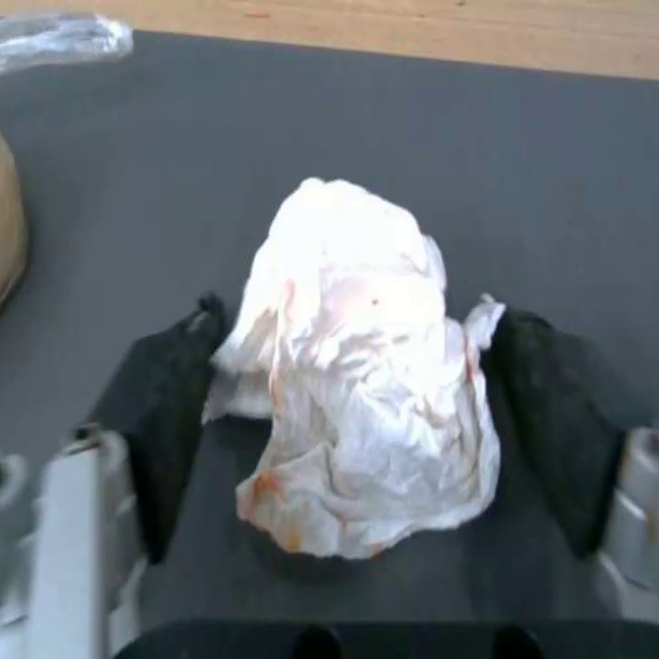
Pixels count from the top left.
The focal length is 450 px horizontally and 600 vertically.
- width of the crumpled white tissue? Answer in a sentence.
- In reality, the crumpled white tissue is 5.8 centimetres wide.
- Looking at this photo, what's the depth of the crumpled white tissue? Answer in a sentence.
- The distance from the camera to the crumpled white tissue is 8.7 centimetres.
